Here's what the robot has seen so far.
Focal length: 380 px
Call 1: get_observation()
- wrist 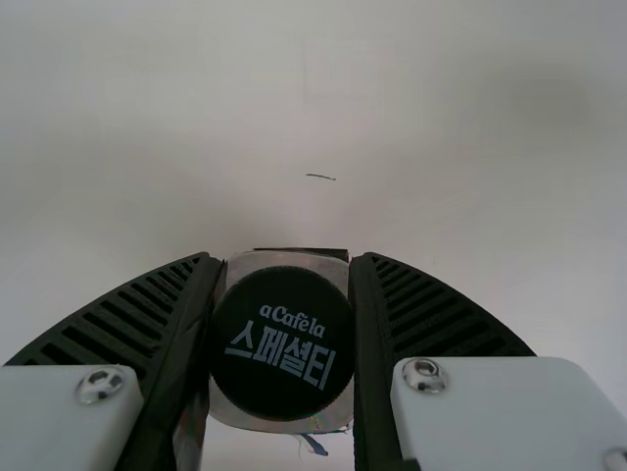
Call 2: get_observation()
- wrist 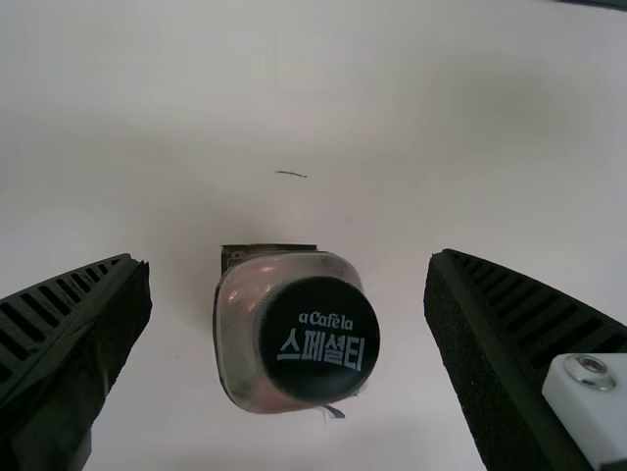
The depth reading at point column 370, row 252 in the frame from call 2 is 29.8 cm.
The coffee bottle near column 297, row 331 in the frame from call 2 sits 11.5 cm from the camera.
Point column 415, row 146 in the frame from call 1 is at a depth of 31.3 cm.
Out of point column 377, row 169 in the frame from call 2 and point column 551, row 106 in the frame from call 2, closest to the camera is point column 377, row 169 in the frame from call 2.
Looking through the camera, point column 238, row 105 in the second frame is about 29.7 cm away.
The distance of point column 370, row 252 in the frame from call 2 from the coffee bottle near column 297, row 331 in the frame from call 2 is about 19.0 cm.
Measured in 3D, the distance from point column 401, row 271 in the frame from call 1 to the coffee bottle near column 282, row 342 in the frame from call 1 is 3.9 cm.
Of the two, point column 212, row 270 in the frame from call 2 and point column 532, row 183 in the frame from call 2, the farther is point column 532, row 183 in the frame from call 2.
